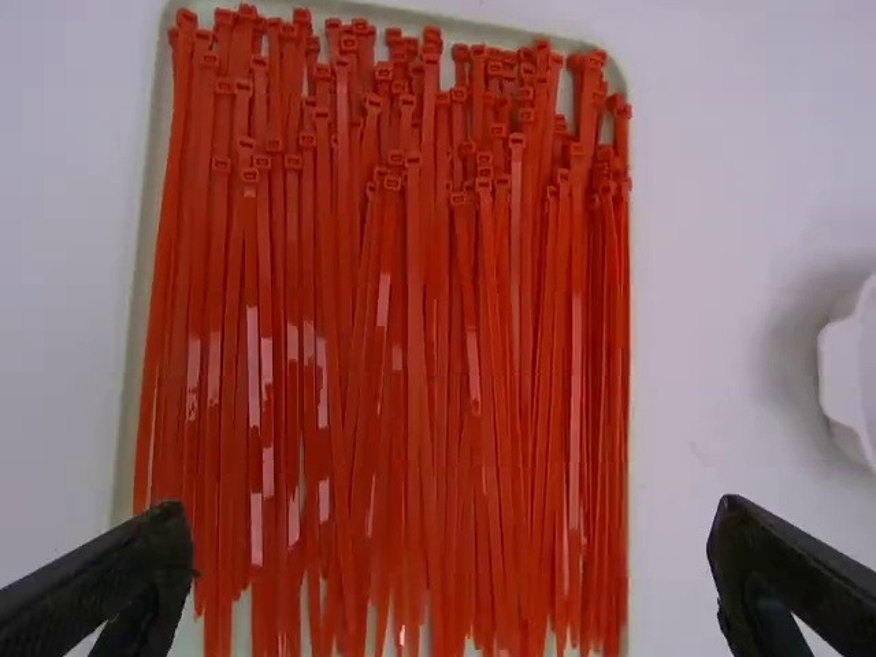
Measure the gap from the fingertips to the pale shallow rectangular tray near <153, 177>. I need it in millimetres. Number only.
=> 251
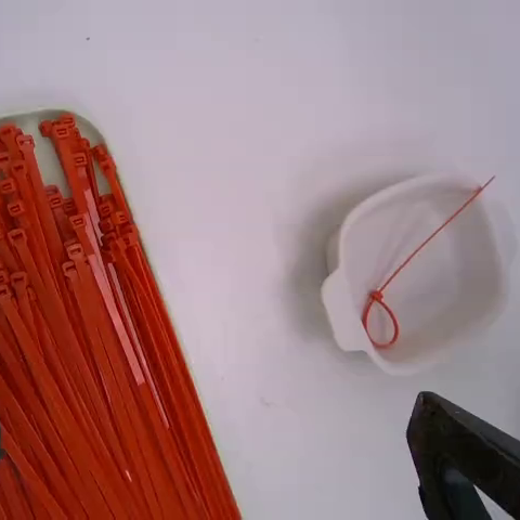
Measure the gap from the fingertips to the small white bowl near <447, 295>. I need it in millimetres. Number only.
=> 392
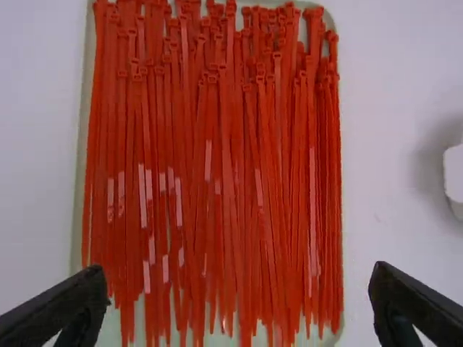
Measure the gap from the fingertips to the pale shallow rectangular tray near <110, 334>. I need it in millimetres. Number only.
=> 224
